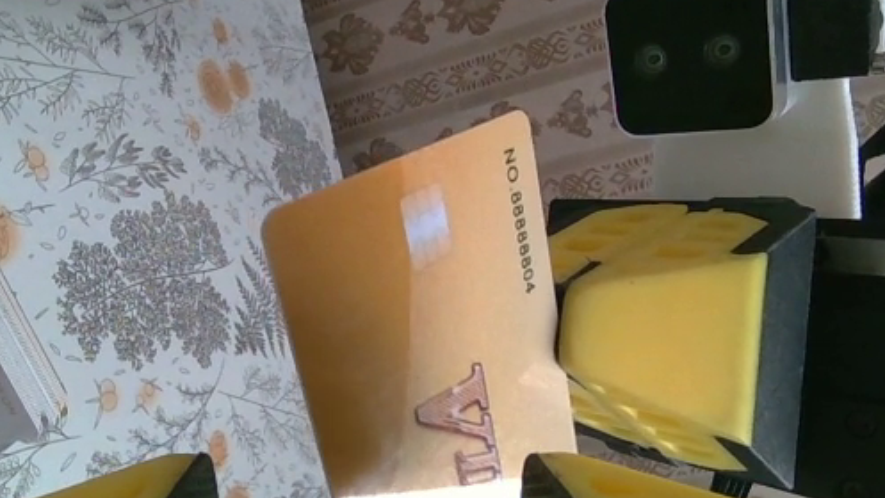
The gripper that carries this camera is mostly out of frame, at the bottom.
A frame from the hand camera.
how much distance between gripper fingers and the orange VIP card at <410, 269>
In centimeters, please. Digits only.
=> 3.0
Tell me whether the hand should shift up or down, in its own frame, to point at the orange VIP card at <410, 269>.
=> up
